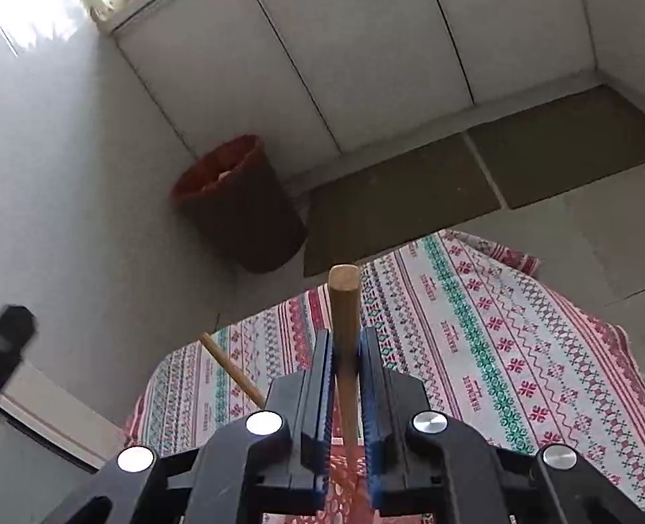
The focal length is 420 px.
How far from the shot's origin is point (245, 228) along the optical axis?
3.337 ft

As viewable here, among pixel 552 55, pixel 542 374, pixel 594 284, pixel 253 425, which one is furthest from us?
pixel 552 55

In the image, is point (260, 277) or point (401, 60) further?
point (260, 277)

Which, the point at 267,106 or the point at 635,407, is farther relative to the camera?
the point at 267,106

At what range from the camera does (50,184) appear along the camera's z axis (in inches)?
26.28

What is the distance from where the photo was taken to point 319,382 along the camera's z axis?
97 millimetres

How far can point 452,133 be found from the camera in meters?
1.128

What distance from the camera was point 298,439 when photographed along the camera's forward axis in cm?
8.1

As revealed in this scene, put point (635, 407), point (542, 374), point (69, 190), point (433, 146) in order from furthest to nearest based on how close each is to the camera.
point (433, 146)
point (69, 190)
point (542, 374)
point (635, 407)

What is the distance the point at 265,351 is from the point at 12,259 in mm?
462

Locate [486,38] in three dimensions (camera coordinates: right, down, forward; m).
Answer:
(0.423, -0.583, 0.906)

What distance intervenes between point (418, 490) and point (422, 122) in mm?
1151

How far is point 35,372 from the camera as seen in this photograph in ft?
1.442

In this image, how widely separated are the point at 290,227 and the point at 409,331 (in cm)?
69.7

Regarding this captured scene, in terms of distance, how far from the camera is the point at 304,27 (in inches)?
36.11

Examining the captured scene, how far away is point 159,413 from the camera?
0.537 metres

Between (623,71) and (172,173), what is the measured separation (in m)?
1.241

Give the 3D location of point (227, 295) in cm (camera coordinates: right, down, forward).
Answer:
(-26.4, 9.3, 113.2)

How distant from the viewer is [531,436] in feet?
0.984

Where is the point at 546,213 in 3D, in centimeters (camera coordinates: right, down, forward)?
(47.8, -9.9, 79.0)

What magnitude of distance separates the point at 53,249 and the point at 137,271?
0.225m

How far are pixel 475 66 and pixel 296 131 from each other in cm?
53.1

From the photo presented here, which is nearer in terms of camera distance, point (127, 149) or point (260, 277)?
point (127, 149)
